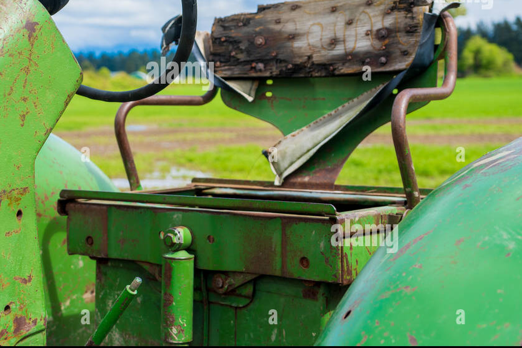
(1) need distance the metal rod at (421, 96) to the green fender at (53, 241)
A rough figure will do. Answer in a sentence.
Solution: I'd say 0.7 m.
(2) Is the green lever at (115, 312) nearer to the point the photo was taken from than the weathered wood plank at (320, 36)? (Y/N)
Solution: Y
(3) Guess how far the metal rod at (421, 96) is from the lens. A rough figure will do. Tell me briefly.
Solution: Close to 2.0 m.
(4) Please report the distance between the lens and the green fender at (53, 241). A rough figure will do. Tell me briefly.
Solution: Approximately 2.2 m.
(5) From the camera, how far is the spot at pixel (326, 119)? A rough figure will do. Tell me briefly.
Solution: Approximately 2.3 m.
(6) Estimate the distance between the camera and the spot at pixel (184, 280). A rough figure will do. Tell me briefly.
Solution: Maybe 1.8 m.
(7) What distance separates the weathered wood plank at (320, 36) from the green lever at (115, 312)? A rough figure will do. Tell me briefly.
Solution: Just about 0.8 m.
